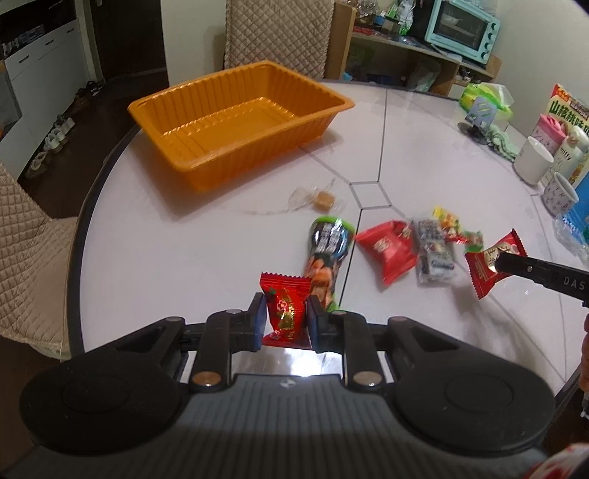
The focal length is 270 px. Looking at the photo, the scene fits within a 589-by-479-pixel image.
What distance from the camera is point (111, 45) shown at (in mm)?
1891

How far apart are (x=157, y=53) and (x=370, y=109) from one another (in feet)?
8.857

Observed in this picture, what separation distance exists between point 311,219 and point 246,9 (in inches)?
39.26

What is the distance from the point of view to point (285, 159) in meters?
0.373

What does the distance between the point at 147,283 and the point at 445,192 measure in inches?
16.41

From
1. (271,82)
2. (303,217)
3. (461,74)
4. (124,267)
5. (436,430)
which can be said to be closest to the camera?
(436,430)

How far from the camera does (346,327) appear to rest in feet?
0.294

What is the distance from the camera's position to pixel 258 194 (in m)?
0.329

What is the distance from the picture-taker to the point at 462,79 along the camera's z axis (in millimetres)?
1018

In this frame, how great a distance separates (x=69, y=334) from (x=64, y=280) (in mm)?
503

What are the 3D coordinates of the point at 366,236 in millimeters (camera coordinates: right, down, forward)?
(85, 4, 290)

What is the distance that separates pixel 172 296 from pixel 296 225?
152 millimetres

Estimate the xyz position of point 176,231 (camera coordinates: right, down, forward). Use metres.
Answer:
(-0.123, -0.001, 0.285)

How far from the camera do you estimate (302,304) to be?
14.5 centimetres

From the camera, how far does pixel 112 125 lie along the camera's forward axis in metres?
1.681

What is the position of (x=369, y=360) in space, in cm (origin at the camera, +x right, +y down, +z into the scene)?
(2.3, 3.5, 6.8)

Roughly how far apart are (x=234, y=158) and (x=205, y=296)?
0.157 meters

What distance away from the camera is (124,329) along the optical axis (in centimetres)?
21.4

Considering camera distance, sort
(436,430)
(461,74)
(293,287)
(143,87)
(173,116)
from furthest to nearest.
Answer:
(143,87) → (461,74) → (173,116) → (293,287) → (436,430)

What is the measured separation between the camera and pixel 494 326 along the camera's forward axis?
0.243 metres

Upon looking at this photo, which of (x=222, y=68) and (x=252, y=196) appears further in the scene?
(x=222, y=68)

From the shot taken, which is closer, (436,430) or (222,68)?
(436,430)
